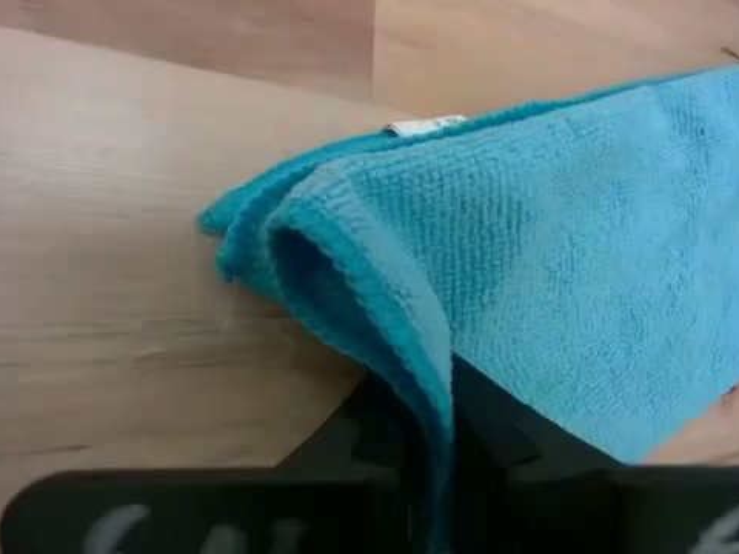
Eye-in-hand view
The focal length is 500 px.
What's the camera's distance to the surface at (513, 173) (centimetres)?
10.6 cm
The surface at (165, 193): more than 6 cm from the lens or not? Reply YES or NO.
YES
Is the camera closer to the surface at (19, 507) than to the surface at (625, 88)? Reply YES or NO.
YES
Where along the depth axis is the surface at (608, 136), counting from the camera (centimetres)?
12.2 cm
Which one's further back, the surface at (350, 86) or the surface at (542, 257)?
the surface at (542, 257)
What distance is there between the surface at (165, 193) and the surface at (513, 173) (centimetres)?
6.9 cm
